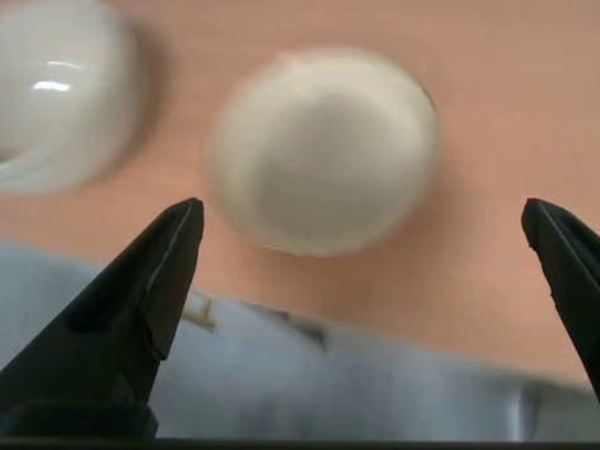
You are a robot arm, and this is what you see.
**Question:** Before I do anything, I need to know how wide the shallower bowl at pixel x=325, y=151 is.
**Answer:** 143 millimeters.

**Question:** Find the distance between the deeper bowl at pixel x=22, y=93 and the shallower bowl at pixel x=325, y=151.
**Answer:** 234 millimeters.

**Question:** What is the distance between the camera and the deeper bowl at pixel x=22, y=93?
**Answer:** 310 millimeters.

